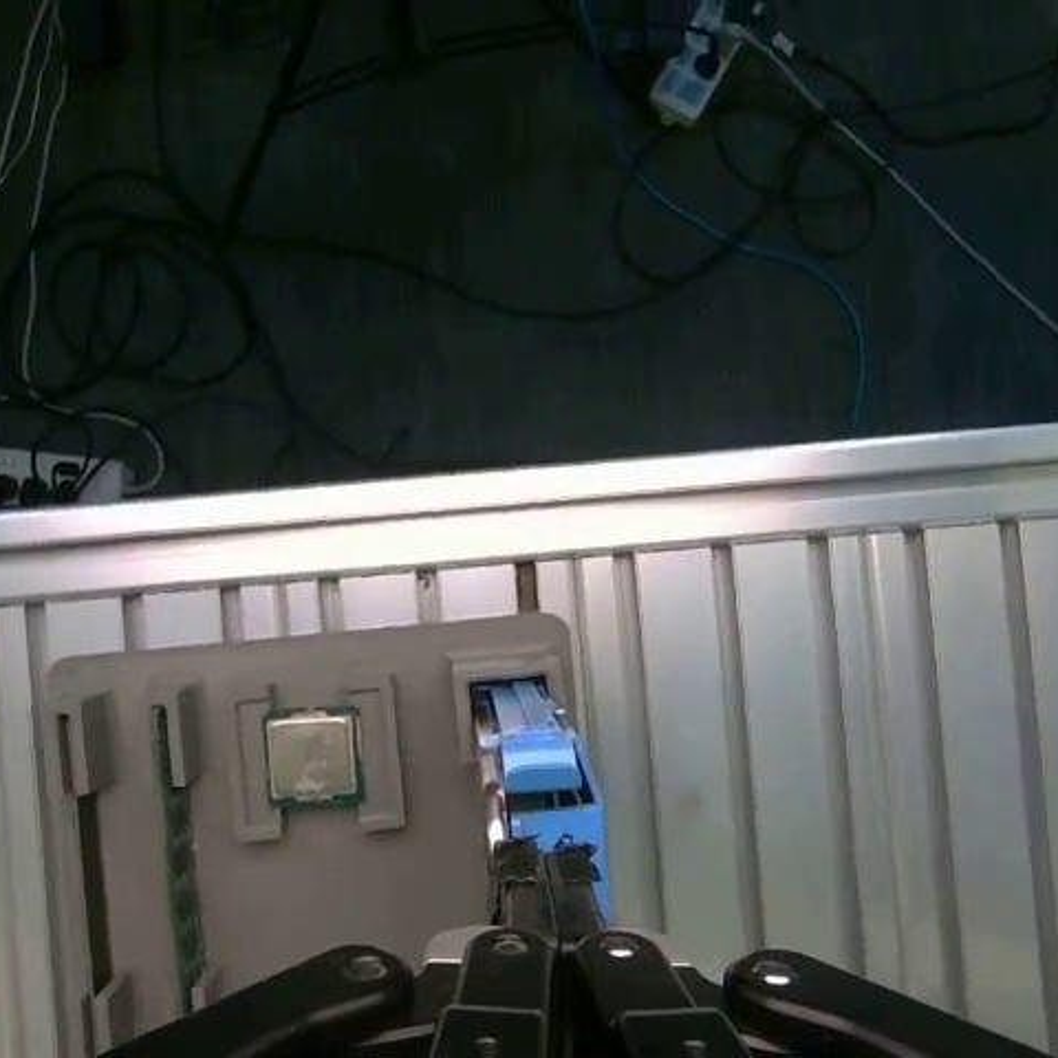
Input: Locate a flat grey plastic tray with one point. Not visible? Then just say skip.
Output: (402, 926)
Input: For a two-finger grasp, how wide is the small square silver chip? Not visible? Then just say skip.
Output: 3 centimetres
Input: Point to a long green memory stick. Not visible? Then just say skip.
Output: (175, 860)
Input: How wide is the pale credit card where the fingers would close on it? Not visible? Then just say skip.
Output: skip
